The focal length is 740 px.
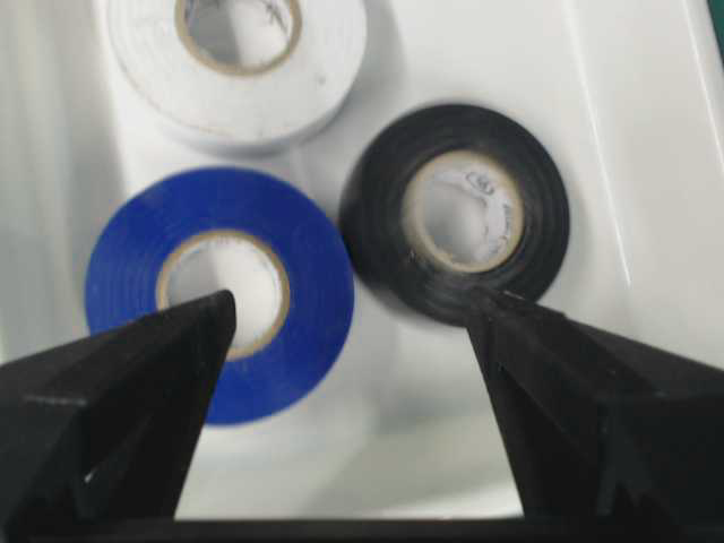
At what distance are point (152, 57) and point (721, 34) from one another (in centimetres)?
20.8

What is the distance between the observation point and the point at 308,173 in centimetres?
23.8

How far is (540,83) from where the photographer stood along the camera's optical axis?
0.845 ft

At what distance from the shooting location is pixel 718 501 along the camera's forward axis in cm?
7.7

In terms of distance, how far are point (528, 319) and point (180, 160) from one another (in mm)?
144

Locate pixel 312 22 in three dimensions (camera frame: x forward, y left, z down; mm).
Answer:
(224, 13, -80)

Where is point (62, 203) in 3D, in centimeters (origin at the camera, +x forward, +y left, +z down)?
(21.8, 8.7, -2.4)

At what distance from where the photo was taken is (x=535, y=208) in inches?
9.17

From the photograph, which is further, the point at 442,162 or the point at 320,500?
the point at 442,162

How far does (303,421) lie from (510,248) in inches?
3.33

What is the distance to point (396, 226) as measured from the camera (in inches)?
8.74

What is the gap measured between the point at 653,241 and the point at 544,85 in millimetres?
66

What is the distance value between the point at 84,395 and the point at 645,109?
21.1 centimetres

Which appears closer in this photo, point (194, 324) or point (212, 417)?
point (194, 324)

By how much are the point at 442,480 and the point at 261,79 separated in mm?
128

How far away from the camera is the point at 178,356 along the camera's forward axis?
0.123 m

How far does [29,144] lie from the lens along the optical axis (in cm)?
20.9

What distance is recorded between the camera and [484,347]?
144 mm

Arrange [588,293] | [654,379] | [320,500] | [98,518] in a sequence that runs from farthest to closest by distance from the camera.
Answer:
[588,293]
[320,500]
[98,518]
[654,379]

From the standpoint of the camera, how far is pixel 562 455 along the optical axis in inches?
4.73

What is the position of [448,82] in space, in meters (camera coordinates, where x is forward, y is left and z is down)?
(0.251, -0.031, -0.069)

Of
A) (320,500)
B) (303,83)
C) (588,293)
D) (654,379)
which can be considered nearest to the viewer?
(654,379)
